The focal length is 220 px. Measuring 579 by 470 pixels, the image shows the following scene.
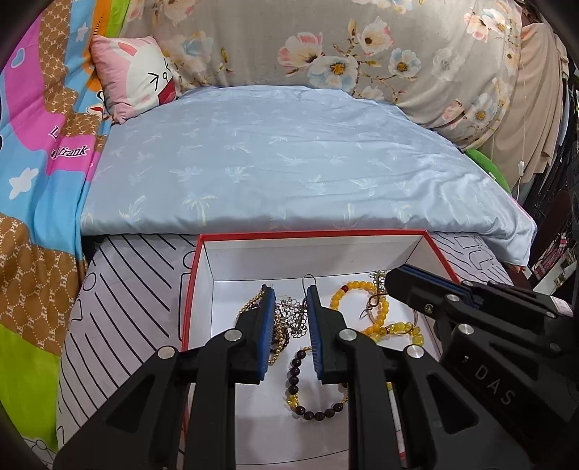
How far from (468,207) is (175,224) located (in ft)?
1.71

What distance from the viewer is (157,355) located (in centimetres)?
6.2

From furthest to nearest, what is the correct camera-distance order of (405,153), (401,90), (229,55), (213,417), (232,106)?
1. (401,90)
2. (229,55)
3. (232,106)
4. (405,153)
5. (213,417)

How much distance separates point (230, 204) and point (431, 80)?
1123 millimetres

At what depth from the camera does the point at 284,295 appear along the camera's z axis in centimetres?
21.1

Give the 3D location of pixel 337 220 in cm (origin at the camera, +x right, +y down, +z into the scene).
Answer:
(5.6, -1.7, 25.8)

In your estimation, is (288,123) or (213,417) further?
(288,123)

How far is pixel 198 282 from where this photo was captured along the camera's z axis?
15.6cm

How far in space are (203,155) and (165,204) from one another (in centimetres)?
13.2

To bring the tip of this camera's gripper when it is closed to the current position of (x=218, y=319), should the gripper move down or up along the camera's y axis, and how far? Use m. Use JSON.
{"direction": "down", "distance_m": 0.043}

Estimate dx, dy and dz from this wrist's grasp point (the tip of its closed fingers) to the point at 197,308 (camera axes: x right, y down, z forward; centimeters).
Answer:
(-6.6, 1.8, 1.4)

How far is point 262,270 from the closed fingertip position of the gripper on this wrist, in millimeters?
86

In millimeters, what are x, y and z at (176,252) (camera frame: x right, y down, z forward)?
(-129, 20, 232)

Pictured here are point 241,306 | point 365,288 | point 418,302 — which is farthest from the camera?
point 365,288

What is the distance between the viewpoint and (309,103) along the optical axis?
71.0cm

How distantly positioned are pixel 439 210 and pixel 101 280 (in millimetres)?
498

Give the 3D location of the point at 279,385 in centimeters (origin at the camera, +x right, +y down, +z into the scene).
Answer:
(-0.8, 12.1, 15.0)

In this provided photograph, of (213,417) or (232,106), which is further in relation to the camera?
(232,106)

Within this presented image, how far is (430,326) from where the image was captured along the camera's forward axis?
0.19 m

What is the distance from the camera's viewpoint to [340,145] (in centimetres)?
43.0

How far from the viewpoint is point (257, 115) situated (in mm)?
527

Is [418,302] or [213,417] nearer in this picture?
[213,417]

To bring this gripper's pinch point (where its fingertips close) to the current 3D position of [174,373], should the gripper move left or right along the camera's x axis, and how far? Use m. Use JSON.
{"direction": "left", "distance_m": 0.039}

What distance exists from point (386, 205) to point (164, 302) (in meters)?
0.29

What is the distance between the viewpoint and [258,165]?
1.054 feet

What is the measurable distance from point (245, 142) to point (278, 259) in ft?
0.88

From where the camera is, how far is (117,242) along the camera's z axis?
0.23m
